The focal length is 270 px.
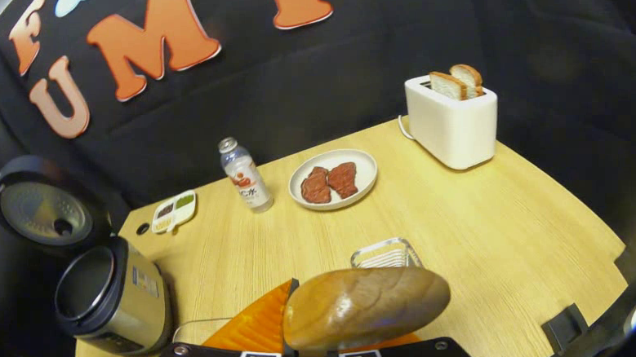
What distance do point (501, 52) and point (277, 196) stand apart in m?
0.837

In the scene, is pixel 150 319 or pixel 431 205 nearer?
pixel 150 319

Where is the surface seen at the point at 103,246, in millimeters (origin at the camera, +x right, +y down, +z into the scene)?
(-409, 157, 364)

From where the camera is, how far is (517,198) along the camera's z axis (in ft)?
1.248

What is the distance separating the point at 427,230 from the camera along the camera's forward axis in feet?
1.350

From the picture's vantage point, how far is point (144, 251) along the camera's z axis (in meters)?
0.604

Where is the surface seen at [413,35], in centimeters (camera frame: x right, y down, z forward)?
(28.6, -46.8, 62.5)

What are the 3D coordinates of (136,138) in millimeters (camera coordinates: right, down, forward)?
(-573, -136, 682)

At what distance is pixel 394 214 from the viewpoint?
467 mm

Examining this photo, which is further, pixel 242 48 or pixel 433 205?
pixel 242 48

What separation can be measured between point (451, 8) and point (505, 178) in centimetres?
60.3

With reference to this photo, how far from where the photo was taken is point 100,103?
57.3cm

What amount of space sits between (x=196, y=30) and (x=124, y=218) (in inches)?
34.24

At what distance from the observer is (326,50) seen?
0.638 meters

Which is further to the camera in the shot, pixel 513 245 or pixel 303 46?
pixel 303 46

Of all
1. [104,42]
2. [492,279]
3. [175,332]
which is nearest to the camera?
[492,279]

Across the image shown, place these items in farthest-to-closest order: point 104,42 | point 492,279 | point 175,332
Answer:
point 104,42
point 175,332
point 492,279

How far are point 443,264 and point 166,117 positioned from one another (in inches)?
31.26

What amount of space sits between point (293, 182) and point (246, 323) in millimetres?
526

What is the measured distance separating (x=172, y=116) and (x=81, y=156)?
1.441 ft

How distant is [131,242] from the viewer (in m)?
0.666

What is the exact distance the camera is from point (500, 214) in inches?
14.67

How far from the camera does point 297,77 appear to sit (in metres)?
0.676
